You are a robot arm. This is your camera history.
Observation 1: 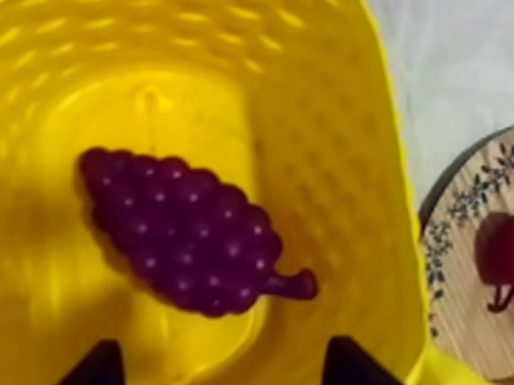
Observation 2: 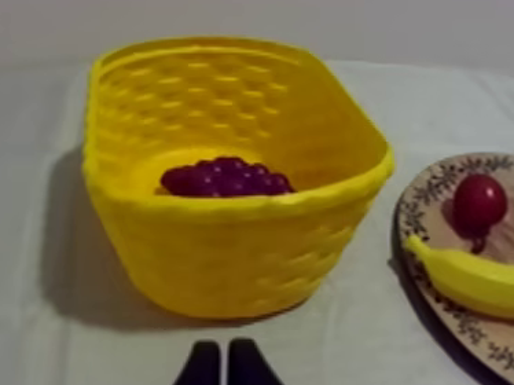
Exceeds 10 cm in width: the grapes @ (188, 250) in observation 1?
No
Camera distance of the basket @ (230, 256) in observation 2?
30.2 cm
